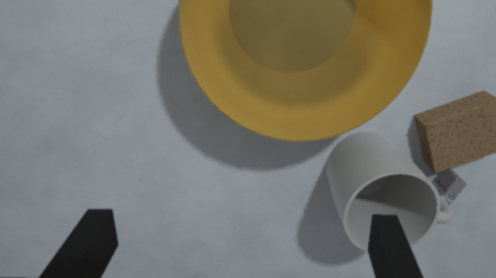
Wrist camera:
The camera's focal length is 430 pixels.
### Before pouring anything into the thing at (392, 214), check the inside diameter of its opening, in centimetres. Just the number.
6.6

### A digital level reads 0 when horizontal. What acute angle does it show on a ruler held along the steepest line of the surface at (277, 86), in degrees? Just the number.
47

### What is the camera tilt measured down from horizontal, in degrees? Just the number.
66

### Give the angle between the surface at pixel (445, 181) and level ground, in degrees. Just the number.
89

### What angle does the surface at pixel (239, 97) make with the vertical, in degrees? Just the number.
21

